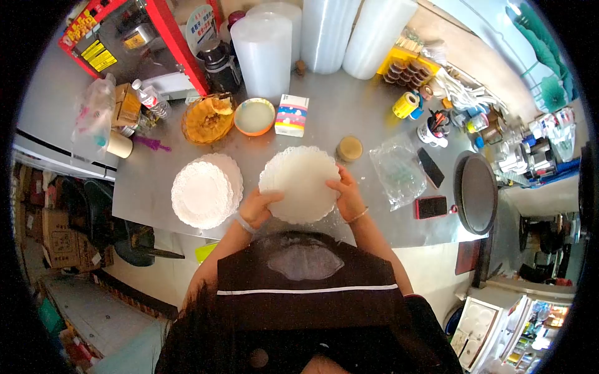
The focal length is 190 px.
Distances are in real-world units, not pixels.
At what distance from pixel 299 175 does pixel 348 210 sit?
13.4cm

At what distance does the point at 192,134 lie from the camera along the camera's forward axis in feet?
1.724

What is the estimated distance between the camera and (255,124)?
1.922ft

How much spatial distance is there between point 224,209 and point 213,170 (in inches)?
4.33

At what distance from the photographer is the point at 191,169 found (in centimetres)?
49.5

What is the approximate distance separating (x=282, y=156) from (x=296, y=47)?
17.71 inches

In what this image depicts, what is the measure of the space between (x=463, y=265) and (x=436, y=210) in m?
1.453

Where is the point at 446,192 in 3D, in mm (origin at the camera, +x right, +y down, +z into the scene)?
(570, 14, 596)

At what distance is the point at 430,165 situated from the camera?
601 millimetres

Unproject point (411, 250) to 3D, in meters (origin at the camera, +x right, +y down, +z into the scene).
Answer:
(0.931, 0.523, 1.367)

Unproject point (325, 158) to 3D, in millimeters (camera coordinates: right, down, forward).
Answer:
(50, -65, 401)

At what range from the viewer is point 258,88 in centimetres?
49.4

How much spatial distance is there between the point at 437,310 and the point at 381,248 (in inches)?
74.29

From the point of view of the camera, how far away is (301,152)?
38.3 cm

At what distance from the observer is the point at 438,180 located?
1.970 ft

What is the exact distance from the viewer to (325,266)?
0.269 m

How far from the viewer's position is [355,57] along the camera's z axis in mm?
549
